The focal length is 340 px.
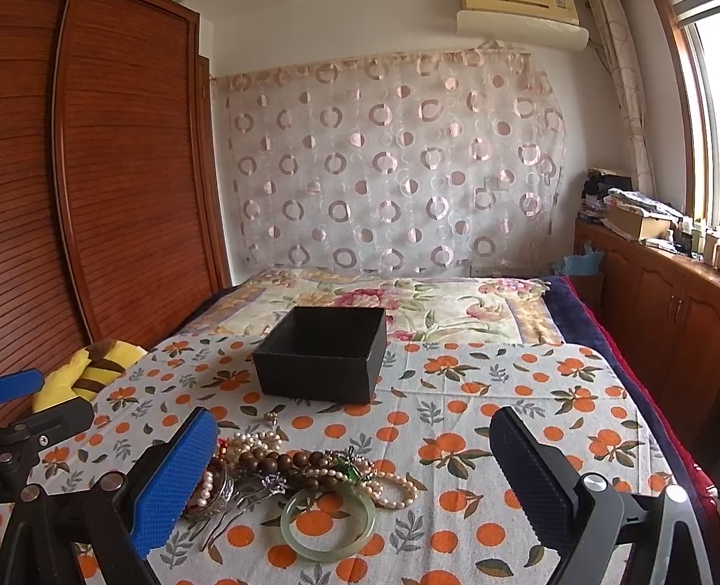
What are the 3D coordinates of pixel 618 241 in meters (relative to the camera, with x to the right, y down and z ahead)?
(1.385, -0.303, 1.405)

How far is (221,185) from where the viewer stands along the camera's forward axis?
88.95 inches

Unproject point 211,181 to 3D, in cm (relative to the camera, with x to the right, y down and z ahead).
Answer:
(-103.7, -80.4, 212.7)

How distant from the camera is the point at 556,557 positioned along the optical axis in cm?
14.6

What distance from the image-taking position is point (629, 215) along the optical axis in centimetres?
128.2

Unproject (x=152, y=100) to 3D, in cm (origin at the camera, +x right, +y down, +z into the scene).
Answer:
(-76.3, -74.0, 93.1)

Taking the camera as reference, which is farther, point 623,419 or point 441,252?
point 441,252

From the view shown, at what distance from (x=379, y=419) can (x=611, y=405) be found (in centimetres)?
25.9

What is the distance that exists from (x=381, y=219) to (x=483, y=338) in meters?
1.372

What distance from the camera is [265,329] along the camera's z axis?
43.35 inches

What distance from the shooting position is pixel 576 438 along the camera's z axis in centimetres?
24.8

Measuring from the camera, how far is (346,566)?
0.552 feet

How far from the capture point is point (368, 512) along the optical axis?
0.210 m

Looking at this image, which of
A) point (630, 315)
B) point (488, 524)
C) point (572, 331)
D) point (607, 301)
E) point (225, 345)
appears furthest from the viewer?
point (607, 301)

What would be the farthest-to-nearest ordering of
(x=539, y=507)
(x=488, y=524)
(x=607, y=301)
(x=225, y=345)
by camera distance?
(x=607, y=301)
(x=225, y=345)
(x=488, y=524)
(x=539, y=507)

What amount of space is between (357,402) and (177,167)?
49.39 inches

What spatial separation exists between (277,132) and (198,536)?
2330 millimetres

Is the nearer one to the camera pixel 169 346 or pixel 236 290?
pixel 169 346

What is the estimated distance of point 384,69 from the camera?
5.993 ft

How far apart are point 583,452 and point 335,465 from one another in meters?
0.224

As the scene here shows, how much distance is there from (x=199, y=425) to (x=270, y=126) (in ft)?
7.796

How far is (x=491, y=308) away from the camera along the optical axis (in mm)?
1165

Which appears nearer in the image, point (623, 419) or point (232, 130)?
point (623, 419)
